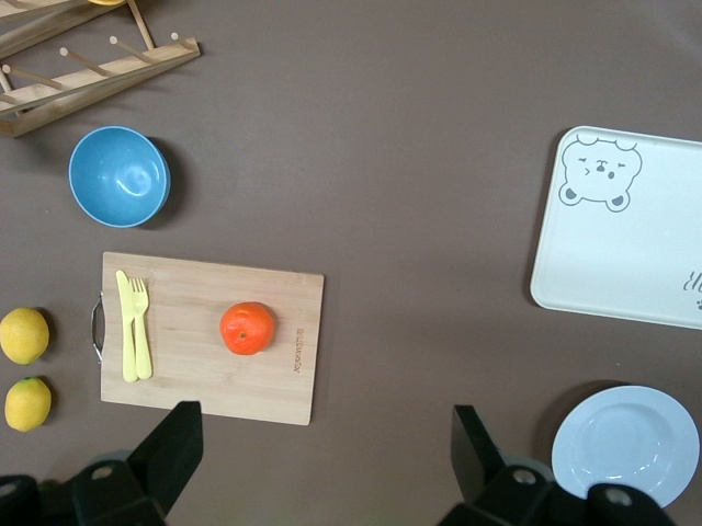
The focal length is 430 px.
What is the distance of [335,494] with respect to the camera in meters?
0.693

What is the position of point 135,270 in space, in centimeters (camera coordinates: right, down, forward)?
(-32.7, 0.4, 63.1)

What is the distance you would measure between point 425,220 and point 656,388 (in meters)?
0.451

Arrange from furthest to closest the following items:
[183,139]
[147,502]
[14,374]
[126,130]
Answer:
[14,374] → [183,139] → [126,130] → [147,502]

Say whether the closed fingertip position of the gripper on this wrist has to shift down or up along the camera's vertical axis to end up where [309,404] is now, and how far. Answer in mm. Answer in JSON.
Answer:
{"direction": "down", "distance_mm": 151}

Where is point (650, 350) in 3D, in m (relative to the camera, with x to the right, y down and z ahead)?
(0.457, 0.127, 0.649)

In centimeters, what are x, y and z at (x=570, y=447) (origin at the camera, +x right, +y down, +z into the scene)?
(33.5, 27.9, 65.3)

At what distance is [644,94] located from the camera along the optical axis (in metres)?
0.594

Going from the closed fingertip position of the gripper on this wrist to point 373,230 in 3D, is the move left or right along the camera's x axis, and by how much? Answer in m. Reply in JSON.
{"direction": "right", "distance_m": 0.038}

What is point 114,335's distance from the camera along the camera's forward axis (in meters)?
0.647

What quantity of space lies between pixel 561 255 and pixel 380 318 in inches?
11.16

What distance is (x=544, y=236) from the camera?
2.041ft

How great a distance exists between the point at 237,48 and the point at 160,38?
110mm

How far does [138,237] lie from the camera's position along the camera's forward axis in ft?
2.088

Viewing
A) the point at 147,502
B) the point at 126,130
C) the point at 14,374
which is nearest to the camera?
the point at 147,502

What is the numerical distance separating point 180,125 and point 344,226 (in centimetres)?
27.9

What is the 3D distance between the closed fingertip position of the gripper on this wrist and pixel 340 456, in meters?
0.572

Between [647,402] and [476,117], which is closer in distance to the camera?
[476,117]

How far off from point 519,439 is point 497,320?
0.202 m

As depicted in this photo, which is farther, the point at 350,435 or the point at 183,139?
the point at 350,435

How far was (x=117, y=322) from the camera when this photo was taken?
2.112 ft

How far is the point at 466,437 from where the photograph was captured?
129 millimetres

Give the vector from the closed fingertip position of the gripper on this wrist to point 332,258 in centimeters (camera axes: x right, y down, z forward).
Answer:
(-2.2, -7.7, 47.2)

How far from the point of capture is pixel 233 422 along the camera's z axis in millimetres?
676

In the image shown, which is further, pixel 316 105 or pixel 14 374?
pixel 14 374

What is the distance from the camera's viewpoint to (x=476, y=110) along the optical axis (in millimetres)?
601

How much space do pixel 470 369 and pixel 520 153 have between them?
0.331m
